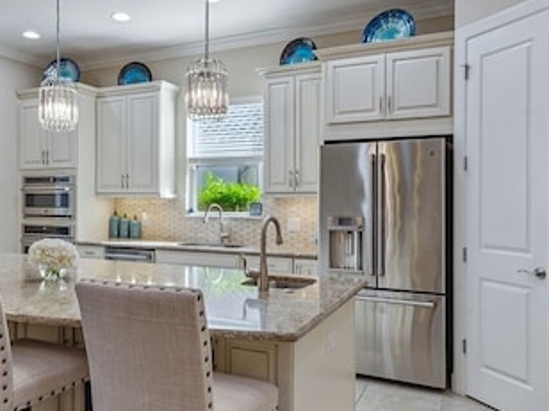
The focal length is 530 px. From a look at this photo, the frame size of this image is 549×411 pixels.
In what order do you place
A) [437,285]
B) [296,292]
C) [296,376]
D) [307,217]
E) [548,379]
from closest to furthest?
1. [296,376]
2. [296,292]
3. [548,379]
4. [437,285]
5. [307,217]

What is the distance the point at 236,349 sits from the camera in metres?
2.06

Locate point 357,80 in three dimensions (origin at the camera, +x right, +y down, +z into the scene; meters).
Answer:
(0.61, -0.95, 4.12)

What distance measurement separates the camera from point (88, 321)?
1.58 metres

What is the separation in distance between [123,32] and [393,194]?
115 inches

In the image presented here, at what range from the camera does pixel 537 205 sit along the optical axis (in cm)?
321

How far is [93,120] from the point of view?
537 cm

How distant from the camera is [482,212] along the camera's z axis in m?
3.56

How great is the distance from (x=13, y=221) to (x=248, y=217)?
2.53m

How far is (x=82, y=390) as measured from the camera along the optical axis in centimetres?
235

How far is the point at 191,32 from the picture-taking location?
4.95 meters

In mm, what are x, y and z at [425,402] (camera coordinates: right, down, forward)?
(964, 1291, 3629)

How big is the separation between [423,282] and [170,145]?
109 inches

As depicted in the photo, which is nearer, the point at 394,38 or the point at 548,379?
the point at 548,379

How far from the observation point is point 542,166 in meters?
3.18

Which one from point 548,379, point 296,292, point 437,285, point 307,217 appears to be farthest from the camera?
point 307,217

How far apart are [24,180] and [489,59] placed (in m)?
4.52

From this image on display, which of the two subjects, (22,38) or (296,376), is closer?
(296,376)

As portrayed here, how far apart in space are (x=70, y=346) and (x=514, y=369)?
2586 mm

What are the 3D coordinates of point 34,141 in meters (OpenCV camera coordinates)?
(-2.52, -0.67, 5.33)

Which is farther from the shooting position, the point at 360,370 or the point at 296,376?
the point at 360,370

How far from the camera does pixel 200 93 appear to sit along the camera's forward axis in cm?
261

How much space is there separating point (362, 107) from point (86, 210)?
116 inches
